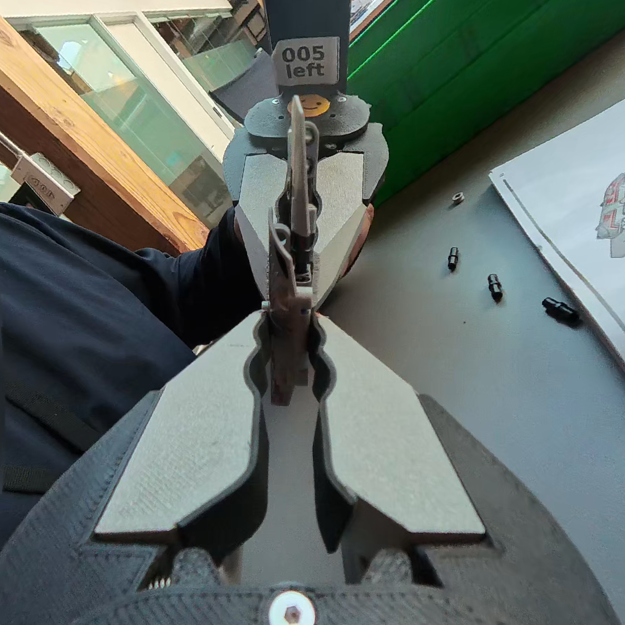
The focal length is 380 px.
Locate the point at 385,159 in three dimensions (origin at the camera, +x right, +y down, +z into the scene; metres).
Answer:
(0.038, -0.080, 0.219)

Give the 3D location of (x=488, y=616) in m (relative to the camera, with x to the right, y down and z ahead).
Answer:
(0.023, 0.040, 0.047)

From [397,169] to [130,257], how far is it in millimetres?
287

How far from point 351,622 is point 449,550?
0.88 inches

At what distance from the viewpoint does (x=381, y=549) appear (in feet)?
0.21

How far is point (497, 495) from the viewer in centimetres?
6.9

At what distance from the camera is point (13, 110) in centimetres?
79.8

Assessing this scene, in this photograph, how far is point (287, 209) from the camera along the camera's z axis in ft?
0.66

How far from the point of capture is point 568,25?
0.999 ft

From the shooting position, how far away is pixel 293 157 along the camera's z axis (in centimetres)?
12.0

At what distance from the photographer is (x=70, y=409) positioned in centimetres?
26.1

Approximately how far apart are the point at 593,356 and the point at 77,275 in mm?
376

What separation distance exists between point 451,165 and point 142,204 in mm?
777

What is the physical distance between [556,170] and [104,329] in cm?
33.4

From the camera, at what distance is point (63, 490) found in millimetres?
64

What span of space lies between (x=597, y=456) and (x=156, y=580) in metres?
0.14

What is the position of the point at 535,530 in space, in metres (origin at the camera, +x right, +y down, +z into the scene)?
(0.037, 0.037, 0.063)

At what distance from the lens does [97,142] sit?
89.4 centimetres
